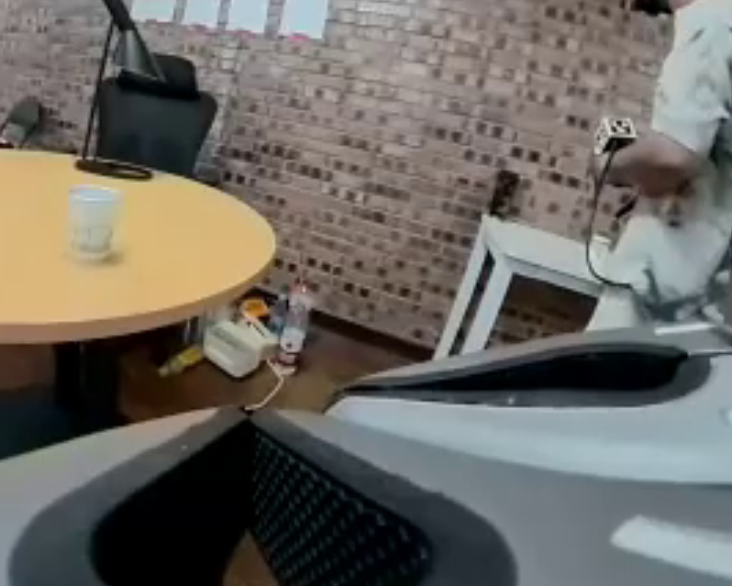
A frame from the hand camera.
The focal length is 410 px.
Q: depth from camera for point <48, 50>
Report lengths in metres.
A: 1.87 meters
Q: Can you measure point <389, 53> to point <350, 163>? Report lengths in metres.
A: 0.53 meters
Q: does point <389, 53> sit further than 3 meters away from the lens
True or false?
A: false
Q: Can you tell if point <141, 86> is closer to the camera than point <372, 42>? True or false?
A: true
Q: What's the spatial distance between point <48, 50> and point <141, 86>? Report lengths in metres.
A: 1.41 meters
